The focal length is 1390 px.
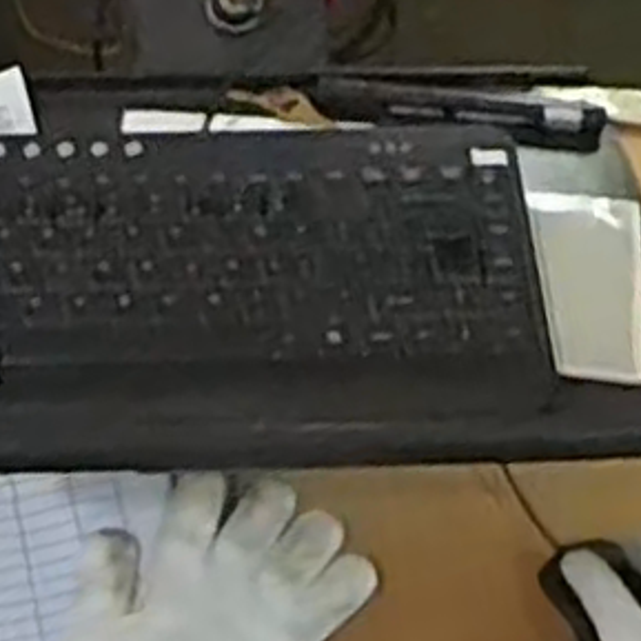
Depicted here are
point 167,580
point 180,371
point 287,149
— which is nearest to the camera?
point 180,371

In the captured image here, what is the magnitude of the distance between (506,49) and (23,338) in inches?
63.40

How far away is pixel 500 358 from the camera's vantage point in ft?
1.955

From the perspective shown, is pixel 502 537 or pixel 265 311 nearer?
pixel 265 311

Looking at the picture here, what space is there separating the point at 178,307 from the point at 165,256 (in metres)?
0.030

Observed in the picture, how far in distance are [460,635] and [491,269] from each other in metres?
0.217

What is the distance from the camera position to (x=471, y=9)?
2093 millimetres

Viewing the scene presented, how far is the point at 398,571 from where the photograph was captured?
2.440ft

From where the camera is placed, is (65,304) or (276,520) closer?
(65,304)

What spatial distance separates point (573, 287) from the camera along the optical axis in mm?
628

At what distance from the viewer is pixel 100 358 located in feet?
1.928

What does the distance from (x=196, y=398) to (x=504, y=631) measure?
0.247m

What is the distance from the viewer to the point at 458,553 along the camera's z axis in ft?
2.464

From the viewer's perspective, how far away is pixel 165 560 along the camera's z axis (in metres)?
0.739

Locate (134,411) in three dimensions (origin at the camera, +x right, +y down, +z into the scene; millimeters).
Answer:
(-77, 38, 575)

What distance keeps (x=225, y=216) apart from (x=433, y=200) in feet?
0.312

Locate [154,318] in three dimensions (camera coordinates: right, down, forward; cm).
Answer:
(-7.2, -0.1, 59.9)

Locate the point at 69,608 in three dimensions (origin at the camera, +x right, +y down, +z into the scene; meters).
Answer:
(-0.131, 0.151, 0.725)

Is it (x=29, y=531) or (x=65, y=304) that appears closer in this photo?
(x=65, y=304)

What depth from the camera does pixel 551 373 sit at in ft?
1.958

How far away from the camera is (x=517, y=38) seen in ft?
6.867

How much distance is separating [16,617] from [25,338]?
0.202 m

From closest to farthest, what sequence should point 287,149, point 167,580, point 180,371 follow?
point 180,371, point 287,149, point 167,580
